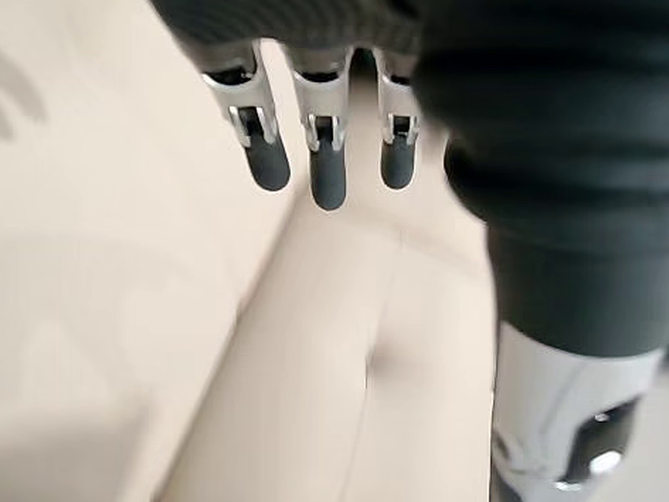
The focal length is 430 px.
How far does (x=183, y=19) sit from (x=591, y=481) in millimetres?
119

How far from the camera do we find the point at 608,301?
0.182ft

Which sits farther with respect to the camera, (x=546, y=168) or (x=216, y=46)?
(x=216, y=46)

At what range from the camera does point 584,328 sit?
0.059m

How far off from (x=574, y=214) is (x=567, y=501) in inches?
2.84

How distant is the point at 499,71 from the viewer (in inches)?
1.98

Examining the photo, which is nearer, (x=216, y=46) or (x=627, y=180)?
(x=627, y=180)

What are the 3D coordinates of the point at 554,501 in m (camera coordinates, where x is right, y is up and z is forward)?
(0.049, -0.056, 0.086)

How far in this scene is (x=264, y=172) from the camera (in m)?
0.172

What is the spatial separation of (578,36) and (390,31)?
2.9 cm

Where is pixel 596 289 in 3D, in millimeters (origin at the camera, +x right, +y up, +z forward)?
(36, -5, 55)

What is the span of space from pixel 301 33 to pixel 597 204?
0.053 metres

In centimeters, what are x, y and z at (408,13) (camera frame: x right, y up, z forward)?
(1.0, 3.2, 6.0)

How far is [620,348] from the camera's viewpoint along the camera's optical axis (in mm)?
60

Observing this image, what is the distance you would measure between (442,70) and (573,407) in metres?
0.059

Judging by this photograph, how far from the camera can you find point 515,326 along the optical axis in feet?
0.218

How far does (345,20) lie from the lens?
68 mm

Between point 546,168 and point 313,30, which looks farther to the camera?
point 313,30

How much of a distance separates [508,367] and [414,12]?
58 mm

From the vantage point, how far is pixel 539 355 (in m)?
0.066

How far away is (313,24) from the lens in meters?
0.071
